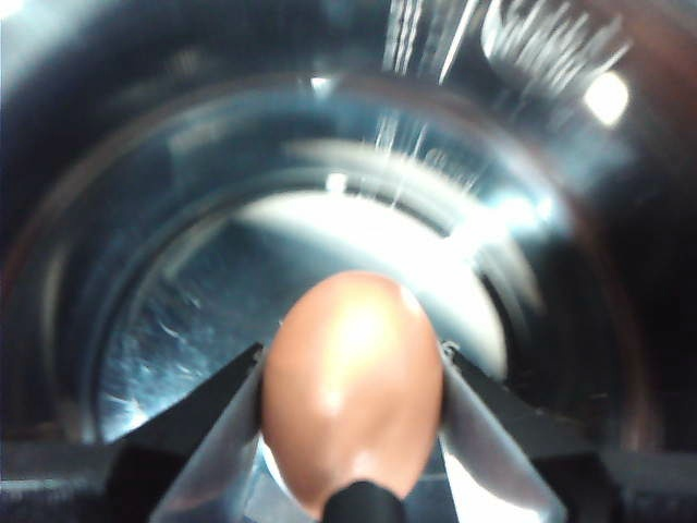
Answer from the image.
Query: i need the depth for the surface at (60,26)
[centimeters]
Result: 11.3 cm.
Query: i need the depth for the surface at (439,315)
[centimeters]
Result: 17.3 cm.
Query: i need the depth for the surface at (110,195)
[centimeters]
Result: 14.6 cm.
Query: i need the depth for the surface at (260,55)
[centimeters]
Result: 14.3 cm.
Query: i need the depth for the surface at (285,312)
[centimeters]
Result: 17.1 cm.
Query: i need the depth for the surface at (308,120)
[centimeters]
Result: 16.2 cm.
